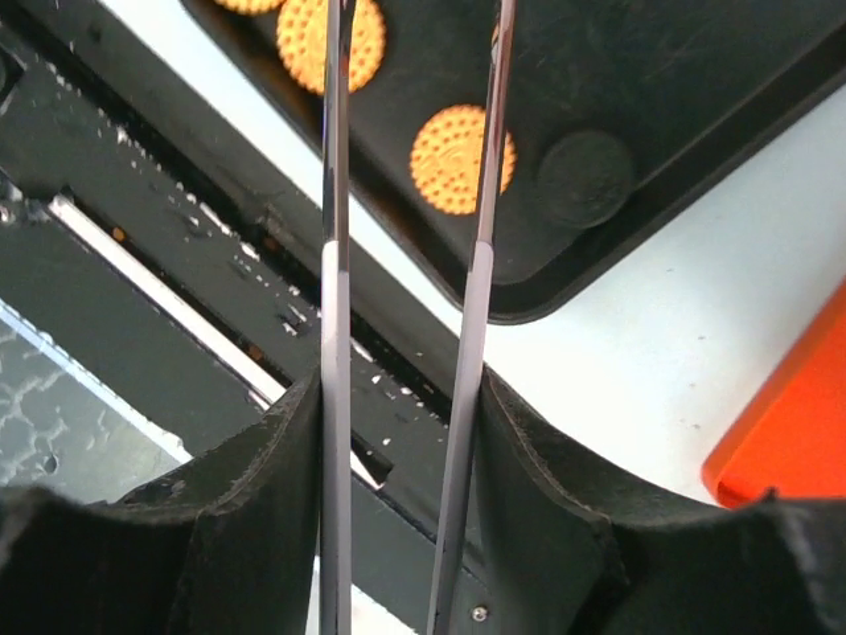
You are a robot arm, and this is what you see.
Quick question: does the tweezers @ column 477, row 287 need to move left to line up with the motionless gripper?
yes
Tell me whether the tweezers @ column 477, row 287 has to head closer to the camera or farther from the camera to reach the orange cookie @ column 446, row 152.
farther
State whether the orange cookie @ column 446, row 152 appears to the right or left of the fingertips in the image.
right
in the photo, does the orange cookie @ column 446, row 152 have to go down or up to get to the tweezers @ column 477, row 287?
down
